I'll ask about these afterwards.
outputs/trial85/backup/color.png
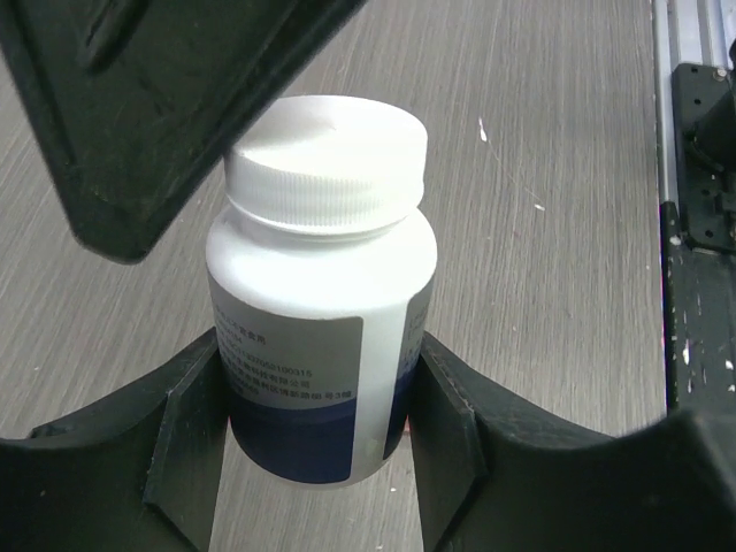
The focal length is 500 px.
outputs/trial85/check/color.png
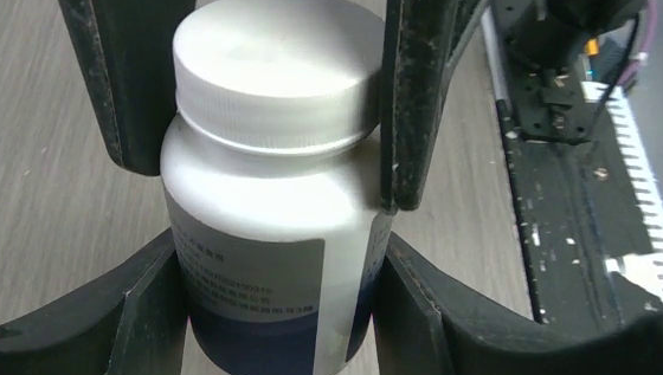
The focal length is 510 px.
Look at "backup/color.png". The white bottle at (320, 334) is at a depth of 9 cm.
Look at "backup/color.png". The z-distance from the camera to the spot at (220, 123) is 8 cm.
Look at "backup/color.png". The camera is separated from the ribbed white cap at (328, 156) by 8 cm.
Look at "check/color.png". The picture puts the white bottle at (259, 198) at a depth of 9 cm.
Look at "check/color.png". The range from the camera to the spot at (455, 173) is 43 cm.
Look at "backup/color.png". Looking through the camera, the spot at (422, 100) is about 47 cm away.
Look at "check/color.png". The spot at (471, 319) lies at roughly 8 cm from the camera.
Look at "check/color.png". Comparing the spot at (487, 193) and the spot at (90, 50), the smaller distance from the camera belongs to the spot at (90, 50).
